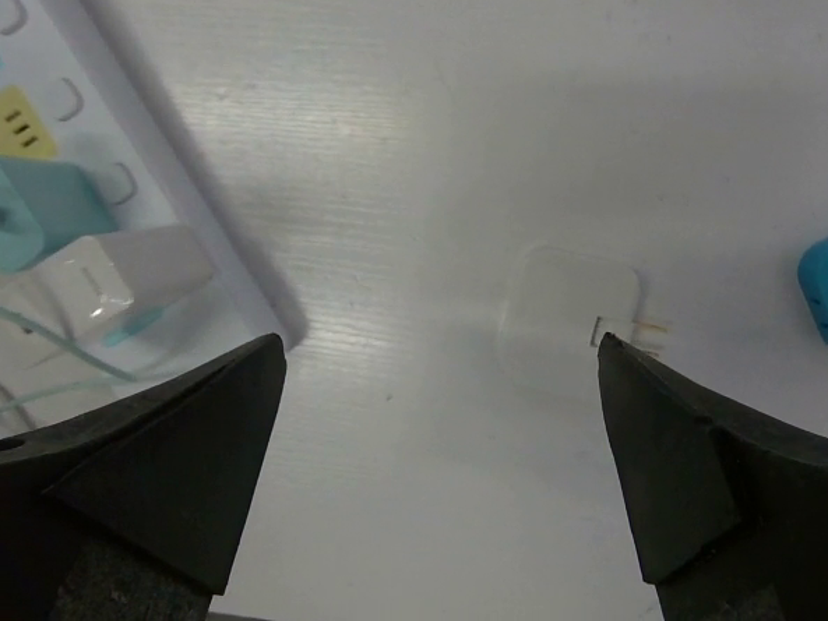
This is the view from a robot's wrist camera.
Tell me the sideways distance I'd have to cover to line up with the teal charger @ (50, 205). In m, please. 0.153 metres left
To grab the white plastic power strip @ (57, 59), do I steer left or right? Left
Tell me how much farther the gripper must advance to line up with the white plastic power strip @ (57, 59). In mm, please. ~140 millimetres
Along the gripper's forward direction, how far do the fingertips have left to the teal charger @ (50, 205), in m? ~0.075 metres
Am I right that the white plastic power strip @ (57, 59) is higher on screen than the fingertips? Yes
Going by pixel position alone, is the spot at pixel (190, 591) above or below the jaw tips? Below
